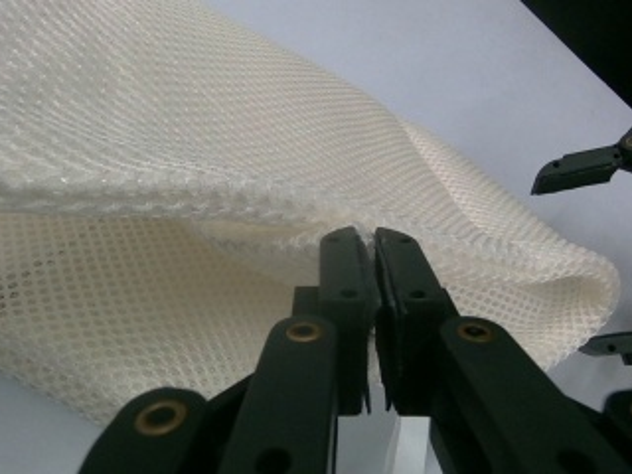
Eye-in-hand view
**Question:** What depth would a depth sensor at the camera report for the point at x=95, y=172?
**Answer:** 9 cm

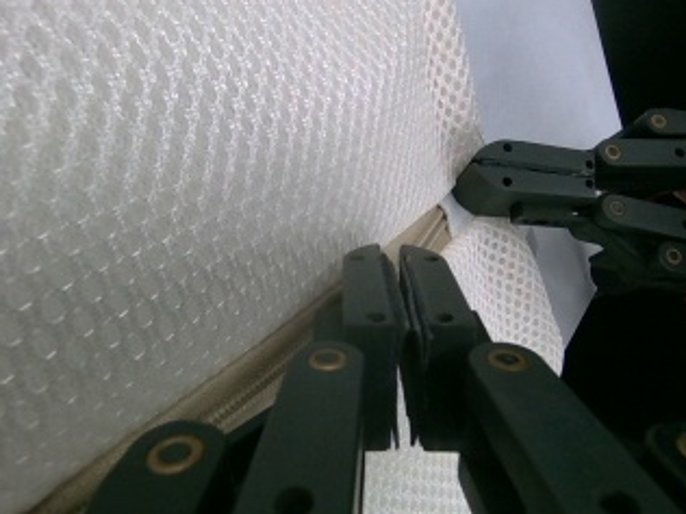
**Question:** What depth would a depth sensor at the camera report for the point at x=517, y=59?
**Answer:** 21 cm

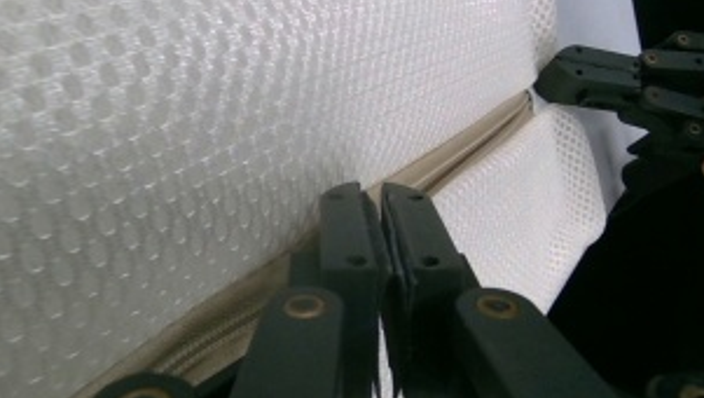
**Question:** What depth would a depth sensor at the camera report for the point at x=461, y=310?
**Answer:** 7 cm

